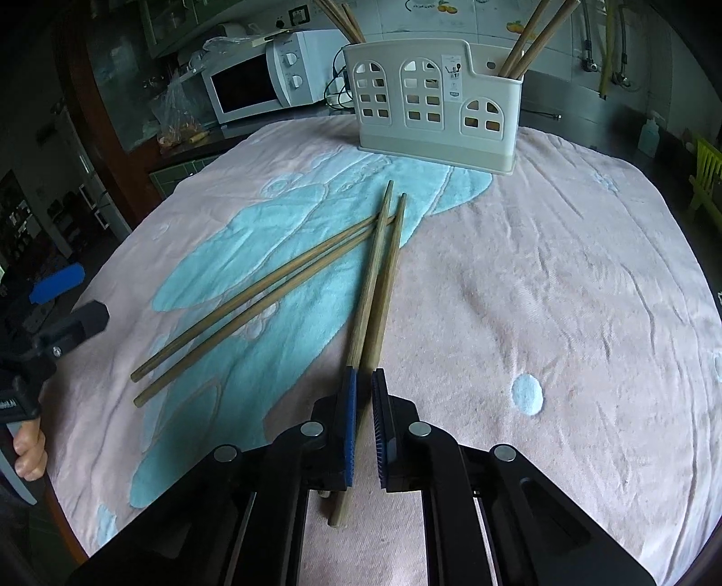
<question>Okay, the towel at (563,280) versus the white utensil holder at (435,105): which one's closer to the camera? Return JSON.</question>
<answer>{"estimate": "towel"}</answer>
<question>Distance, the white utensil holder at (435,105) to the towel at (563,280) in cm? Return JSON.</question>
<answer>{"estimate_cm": 20.7}</answer>
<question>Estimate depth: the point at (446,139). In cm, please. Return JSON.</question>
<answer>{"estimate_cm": 24.5}</answer>
